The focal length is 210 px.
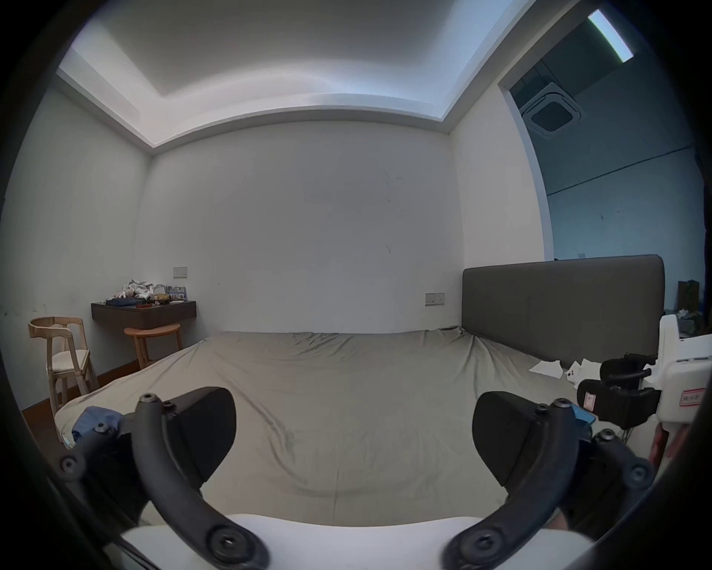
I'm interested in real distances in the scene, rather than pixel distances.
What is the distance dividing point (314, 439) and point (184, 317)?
5.013 feet

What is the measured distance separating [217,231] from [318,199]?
88.6 cm

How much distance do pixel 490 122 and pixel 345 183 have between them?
1260mm

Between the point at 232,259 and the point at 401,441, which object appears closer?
the point at 401,441

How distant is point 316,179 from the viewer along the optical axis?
1.542 m

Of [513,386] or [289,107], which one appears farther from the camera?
[289,107]

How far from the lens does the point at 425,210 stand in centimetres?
162.7

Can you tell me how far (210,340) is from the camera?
1210mm

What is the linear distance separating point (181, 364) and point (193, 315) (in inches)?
32.73

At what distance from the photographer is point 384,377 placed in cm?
83.4

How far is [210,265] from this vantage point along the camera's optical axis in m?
1.477

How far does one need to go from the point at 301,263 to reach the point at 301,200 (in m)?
0.500

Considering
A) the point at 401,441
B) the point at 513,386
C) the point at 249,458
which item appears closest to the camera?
the point at 249,458

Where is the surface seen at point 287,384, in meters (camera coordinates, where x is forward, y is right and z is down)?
(0.750, -0.272, 0.390)

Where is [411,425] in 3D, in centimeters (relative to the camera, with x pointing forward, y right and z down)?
(50.7, 15.6, 39.7)

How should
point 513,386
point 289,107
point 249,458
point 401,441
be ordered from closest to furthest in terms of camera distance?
point 249,458 → point 401,441 → point 513,386 → point 289,107

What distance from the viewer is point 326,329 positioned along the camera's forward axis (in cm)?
157.0

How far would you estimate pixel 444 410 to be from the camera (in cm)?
55.9

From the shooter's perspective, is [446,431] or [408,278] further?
[408,278]

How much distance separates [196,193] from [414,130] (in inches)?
83.46

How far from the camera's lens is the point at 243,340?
1.284 meters

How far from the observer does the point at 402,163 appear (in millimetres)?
1605

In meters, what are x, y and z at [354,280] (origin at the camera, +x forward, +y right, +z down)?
(1.586, -0.012, -0.043)
